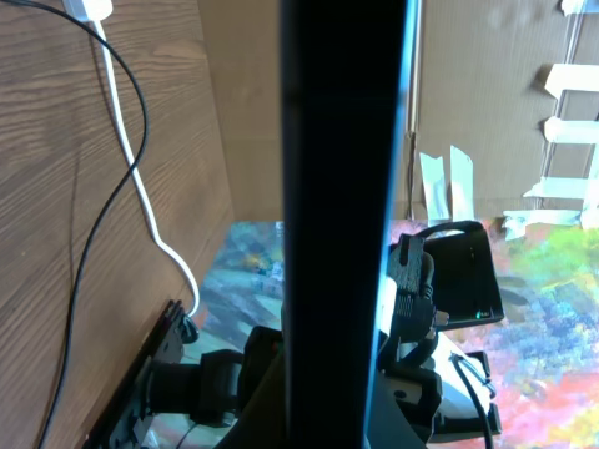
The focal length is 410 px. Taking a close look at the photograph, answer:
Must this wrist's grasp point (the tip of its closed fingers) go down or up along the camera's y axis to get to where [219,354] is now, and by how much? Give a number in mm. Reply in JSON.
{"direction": "down", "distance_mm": 130}

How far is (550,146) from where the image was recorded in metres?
0.89

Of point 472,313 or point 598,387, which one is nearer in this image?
point 472,313

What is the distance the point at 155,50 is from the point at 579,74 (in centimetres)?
82.8

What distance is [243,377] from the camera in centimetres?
20.9

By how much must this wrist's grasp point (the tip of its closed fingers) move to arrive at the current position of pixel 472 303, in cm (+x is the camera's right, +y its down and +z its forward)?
(10.4, 1.5, 15.0)

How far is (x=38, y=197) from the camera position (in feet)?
1.29

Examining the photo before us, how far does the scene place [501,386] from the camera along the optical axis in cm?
125.6

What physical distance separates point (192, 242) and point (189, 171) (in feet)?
0.43

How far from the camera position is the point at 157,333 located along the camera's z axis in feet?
1.97

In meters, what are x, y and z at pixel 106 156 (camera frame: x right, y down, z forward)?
(-0.237, -0.084, 0.504)

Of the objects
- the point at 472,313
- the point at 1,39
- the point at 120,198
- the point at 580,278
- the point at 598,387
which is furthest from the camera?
the point at 598,387

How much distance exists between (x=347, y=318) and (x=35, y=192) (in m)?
0.43

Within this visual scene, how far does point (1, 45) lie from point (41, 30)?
5.8 cm

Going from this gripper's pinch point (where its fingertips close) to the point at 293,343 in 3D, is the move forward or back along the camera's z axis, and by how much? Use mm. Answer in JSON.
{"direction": "back", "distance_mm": 42}

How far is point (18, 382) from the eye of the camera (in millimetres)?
367

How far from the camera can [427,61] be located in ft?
2.73

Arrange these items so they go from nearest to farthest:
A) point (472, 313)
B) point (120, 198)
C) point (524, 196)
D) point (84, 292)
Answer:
point (472, 313) < point (84, 292) < point (120, 198) < point (524, 196)

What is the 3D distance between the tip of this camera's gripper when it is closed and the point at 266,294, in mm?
1085

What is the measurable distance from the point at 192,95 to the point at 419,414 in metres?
0.72

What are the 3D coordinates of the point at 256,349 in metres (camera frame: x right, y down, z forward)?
(-0.022, 0.064, 0.209)

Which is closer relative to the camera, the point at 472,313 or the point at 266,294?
the point at 472,313

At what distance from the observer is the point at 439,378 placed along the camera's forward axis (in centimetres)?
20.7

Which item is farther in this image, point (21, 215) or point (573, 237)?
point (573, 237)

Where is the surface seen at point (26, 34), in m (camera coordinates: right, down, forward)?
(-0.256, -0.179, 0.386)

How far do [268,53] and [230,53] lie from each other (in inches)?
3.28

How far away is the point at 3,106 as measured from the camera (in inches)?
14.07
